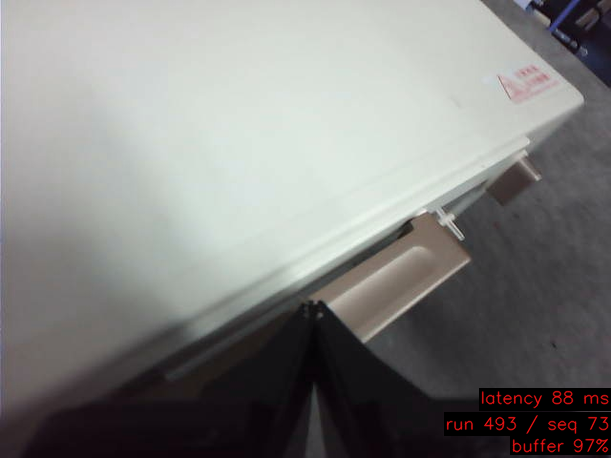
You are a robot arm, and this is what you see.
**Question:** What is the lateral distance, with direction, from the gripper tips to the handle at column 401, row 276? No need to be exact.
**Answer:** Right 3 centimetres.

